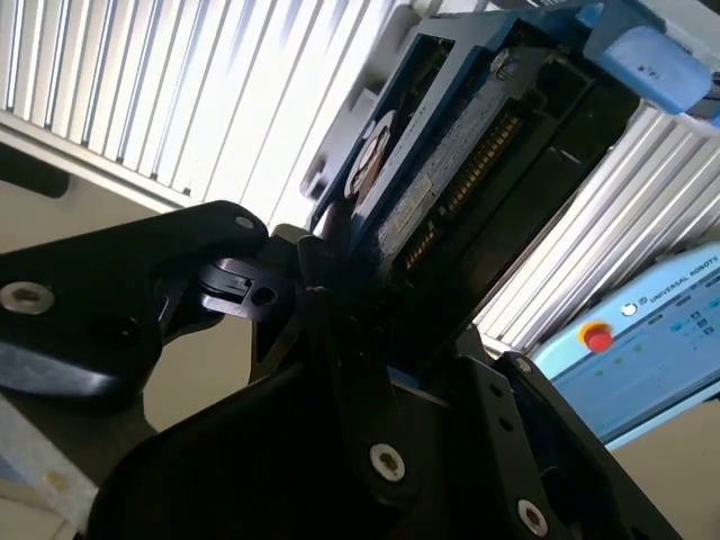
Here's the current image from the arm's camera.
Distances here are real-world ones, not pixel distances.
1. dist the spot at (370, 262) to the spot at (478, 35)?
about 6 cm
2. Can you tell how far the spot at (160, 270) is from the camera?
about 8 cm
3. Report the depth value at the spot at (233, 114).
about 47 cm
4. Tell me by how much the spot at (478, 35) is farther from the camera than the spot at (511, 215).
about 2 cm
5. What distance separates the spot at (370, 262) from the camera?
about 12 cm
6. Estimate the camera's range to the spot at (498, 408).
about 9 cm
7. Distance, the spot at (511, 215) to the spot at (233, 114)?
about 45 cm
